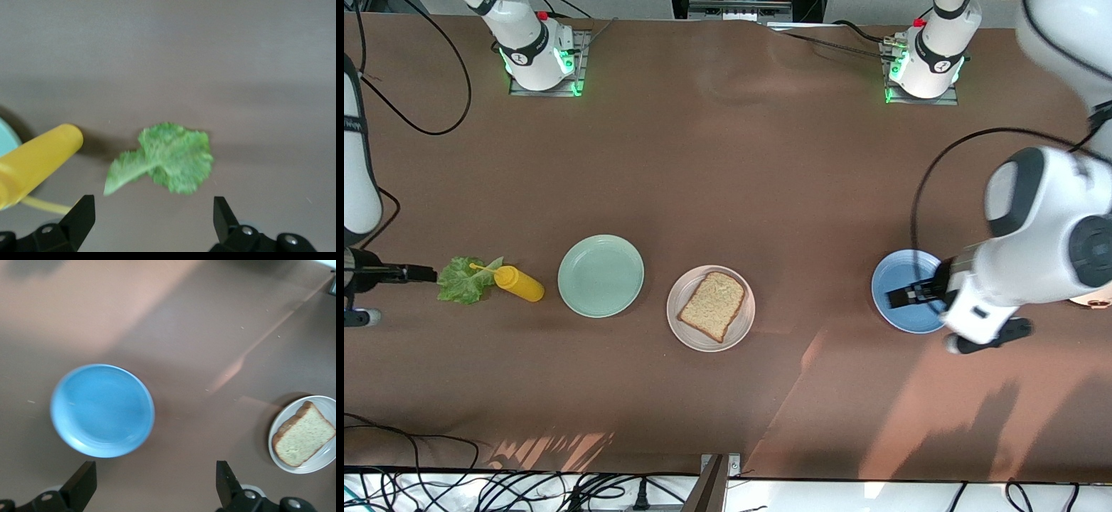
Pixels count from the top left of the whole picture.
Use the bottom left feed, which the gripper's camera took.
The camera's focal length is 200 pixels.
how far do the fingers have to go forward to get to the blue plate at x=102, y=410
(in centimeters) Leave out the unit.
26.3
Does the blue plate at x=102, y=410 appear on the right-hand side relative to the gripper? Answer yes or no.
no
